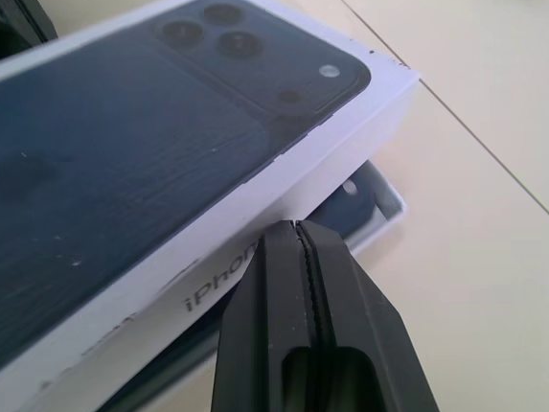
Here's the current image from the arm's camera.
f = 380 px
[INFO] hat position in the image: no hat in view
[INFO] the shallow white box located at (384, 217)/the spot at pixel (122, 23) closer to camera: spot at pixel (122, 23)
